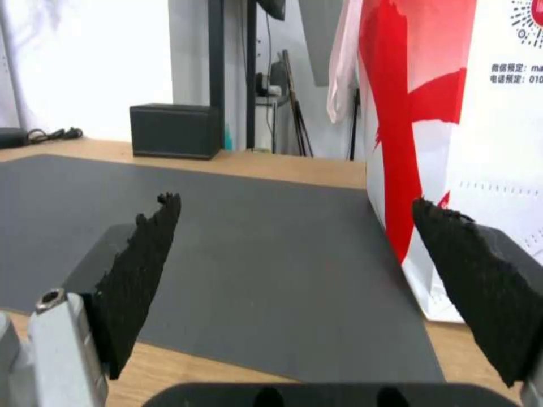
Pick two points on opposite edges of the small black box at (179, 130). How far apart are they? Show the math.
True span ≈ 21.6 cm
Edges: (131, 128), (220, 133)
Span in pixels = √((220 − 131)² + (133 − 128)²) = 89 px
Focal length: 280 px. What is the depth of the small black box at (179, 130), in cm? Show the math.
Depth = focal length × true span ÷ span in pixels = 280 × 21.6 ÷ 89 = 68.0 cm
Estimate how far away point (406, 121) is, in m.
0.241
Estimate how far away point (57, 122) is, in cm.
88.8
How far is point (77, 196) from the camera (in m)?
0.476
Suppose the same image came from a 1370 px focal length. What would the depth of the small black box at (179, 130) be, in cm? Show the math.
Depth = focal length × true span ÷ span in pixels = 1370 × 21.6 ÷ 89 = 332.5 cm
